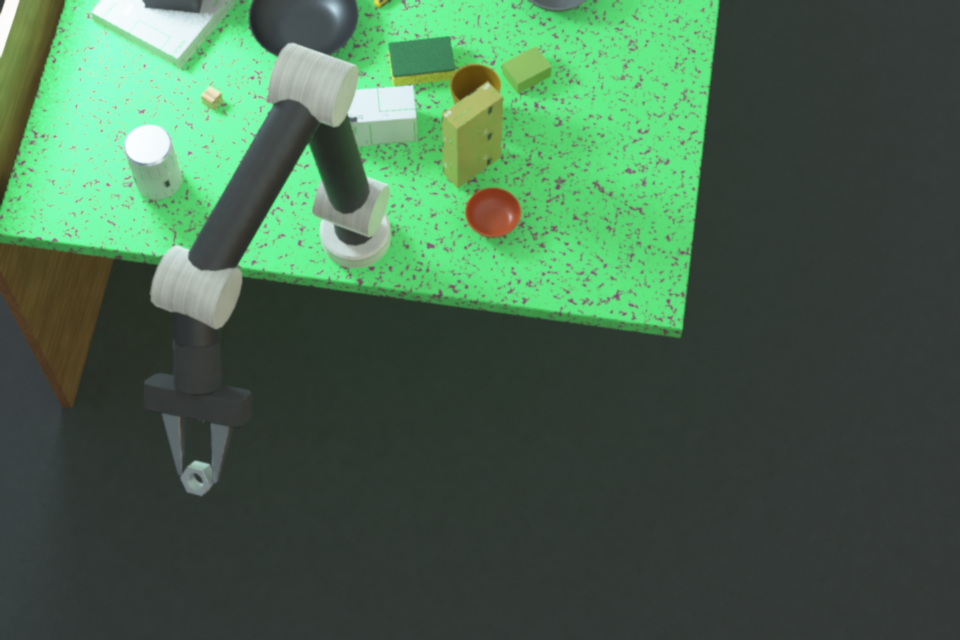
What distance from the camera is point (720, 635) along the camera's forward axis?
311.6cm

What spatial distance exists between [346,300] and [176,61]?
2.417 feet

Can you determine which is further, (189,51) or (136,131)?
(189,51)

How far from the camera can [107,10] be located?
9.335ft

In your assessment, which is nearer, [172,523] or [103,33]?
[103,33]

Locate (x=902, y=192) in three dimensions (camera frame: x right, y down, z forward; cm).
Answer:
(85.6, -25.8, 352.0)

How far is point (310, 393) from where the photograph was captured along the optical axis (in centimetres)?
331.6

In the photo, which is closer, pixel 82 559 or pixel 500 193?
pixel 500 193

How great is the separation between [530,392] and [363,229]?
84.7cm

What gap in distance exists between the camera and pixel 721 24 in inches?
145.56

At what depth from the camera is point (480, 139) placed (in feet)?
8.73

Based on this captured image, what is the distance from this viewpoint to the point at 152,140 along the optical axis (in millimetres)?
2644

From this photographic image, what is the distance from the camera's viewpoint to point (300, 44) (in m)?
2.85

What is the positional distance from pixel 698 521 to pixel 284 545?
76.3 cm

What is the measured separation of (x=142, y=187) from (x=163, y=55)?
0.26m

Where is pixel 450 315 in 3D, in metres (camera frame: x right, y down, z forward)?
(-0.058, -0.009, 3.391)

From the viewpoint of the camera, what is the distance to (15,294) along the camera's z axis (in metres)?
2.88
